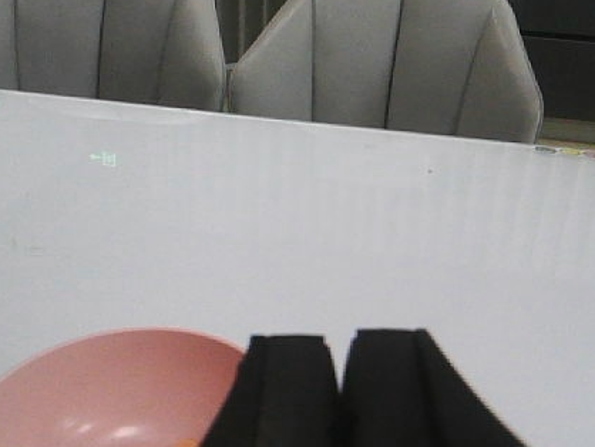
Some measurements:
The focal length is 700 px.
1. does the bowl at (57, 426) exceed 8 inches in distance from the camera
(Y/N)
Y
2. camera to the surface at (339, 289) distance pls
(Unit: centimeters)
52.3 centimeters
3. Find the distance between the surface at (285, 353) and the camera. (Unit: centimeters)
10.9 centimeters
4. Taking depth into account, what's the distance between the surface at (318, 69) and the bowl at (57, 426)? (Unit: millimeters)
882 millimeters
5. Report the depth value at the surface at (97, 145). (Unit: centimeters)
77.2 centimeters
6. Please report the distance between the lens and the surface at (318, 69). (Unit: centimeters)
114.4 centimeters
